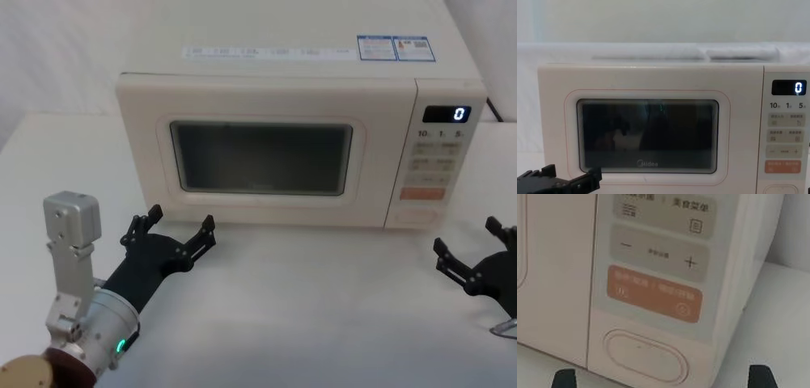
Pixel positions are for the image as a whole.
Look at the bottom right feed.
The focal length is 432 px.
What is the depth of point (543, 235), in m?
0.270
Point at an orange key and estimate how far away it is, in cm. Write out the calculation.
Location: (654, 292)
Opposite edges: (607, 279), (700, 308)
Apparent span = sqrt((700 - 607)**2 + (308 - 279)**2) = 97 px
True span ~ 5.8 cm
Depth = focal length * true span / apparent span = 432 * 5.8 / 97 = 25.8 cm
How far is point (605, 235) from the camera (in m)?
0.250
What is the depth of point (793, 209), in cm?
50.5
